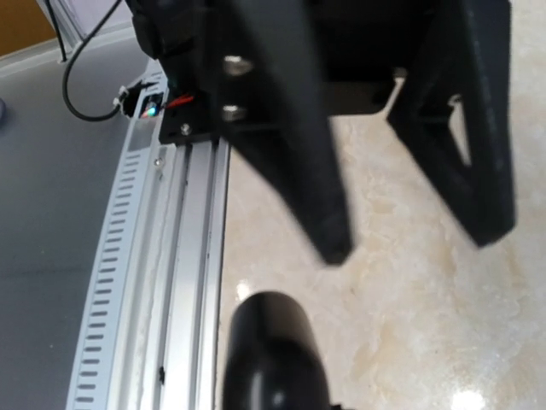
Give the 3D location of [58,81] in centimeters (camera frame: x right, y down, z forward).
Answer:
(-32.4, -19.0, 61.8)

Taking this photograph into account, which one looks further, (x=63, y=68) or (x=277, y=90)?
(x=63, y=68)

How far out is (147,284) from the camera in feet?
1.221

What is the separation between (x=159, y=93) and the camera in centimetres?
53.7

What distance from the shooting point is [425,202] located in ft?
1.182

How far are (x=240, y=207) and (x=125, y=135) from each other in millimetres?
194

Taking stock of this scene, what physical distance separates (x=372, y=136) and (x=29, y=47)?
2.142 ft

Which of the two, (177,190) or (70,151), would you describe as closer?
(177,190)

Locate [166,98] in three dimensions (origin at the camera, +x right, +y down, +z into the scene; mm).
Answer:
(-127, -132, 524)

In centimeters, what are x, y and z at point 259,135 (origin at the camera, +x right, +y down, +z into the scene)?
(-0.3, -2.2, 13.8)

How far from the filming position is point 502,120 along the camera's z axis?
0.377 feet

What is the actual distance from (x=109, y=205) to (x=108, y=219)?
0.057 ft

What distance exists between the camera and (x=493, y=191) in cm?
11.6

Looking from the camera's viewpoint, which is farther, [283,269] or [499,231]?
[283,269]

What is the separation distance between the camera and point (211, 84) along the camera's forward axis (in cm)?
13.4

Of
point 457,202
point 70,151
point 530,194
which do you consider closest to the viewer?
point 457,202

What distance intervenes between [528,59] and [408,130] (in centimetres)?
38.3

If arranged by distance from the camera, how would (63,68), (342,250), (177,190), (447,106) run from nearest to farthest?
(342,250) → (447,106) → (177,190) → (63,68)

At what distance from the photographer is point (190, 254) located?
1.250 ft

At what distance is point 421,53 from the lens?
14.8 cm

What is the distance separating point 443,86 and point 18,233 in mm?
462

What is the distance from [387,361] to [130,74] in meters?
0.496

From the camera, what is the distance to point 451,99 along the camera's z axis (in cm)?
14.9
